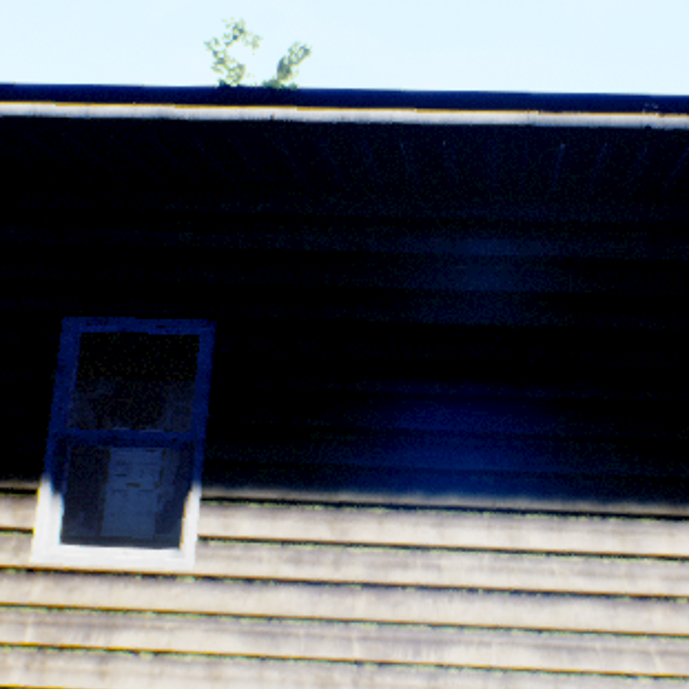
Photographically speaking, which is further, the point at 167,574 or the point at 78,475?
the point at 78,475

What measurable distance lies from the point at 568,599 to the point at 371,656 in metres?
1.26

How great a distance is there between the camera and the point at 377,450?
4558 mm

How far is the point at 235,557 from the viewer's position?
4.64m

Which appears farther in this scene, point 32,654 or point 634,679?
point 32,654

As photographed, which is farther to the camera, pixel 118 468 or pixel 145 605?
pixel 118 468

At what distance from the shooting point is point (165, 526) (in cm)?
1523

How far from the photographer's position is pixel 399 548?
4423mm

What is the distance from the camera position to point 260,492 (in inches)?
184

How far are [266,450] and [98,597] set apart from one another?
4.50ft

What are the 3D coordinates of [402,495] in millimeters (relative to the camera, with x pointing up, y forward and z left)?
(-952, 4480, -386)

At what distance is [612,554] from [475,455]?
3.43ft

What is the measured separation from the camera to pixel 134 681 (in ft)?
15.2

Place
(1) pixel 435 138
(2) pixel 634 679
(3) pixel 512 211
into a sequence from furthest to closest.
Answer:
(3) pixel 512 211, (2) pixel 634 679, (1) pixel 435 138

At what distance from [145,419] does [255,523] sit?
11.6 metres

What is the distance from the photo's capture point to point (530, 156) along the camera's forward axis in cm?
407

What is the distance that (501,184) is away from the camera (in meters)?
4.53

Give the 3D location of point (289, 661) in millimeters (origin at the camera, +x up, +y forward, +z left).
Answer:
(-1944, 4454, 309)

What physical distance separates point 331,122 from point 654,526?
3019 mm

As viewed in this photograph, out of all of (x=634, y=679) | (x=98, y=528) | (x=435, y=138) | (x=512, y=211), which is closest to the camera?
(x=435, y=138)

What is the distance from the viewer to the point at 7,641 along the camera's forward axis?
15.9ft

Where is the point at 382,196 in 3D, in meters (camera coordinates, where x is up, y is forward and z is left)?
(1.01, 4.85, -0.28)

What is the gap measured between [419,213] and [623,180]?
1.35 meters
